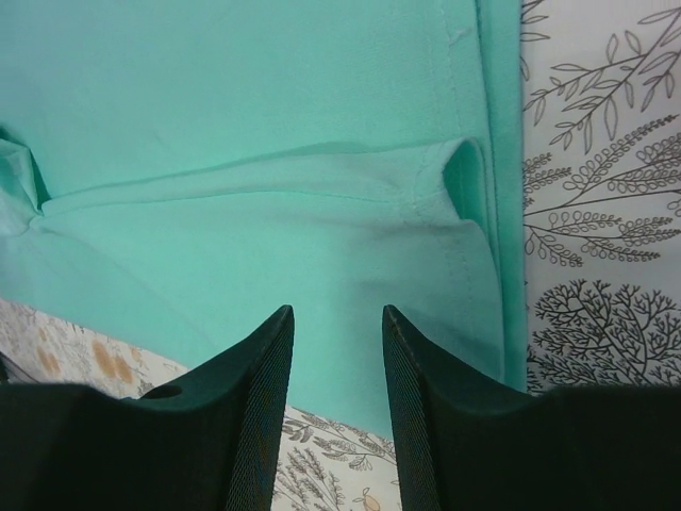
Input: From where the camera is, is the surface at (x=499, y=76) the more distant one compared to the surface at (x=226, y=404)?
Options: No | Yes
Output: Yes
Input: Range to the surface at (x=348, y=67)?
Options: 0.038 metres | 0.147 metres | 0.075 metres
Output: 0.147 metres
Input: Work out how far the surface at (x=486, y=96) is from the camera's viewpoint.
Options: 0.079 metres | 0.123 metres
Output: 0.123 metres
